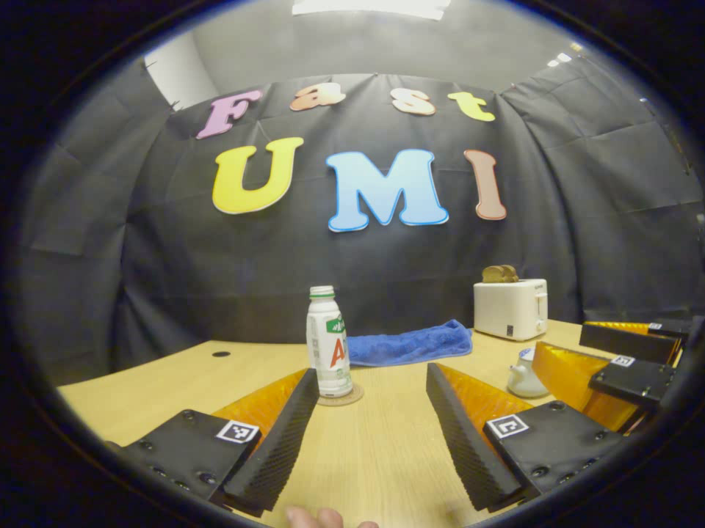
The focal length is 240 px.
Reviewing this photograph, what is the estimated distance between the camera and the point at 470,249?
0.690 m

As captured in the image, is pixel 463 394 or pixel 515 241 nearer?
pixel 463 394

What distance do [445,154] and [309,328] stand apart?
0.787 metres

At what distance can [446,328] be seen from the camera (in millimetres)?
562

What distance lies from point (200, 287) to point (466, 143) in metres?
1.165

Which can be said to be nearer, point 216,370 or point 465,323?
point 216,370

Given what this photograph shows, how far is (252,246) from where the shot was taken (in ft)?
2.223

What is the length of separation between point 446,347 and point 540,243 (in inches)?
24.54

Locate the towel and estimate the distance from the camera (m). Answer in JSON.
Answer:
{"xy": [410, 343], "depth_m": 0.514}

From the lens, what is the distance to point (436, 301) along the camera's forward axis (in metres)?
0.674

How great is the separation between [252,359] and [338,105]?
41.83 inches

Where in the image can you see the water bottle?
[328, 341]

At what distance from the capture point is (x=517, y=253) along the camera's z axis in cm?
70.2

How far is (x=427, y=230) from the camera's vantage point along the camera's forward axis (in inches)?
26.68

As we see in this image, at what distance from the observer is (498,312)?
53.6 centimetres

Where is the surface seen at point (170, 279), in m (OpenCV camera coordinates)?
(-0.673, 0.059, 0.660)

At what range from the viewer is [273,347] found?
0.671 m

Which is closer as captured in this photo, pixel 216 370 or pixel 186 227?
pixel 216 370

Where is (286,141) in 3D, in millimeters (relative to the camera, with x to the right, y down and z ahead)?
(-241, -499, 707)
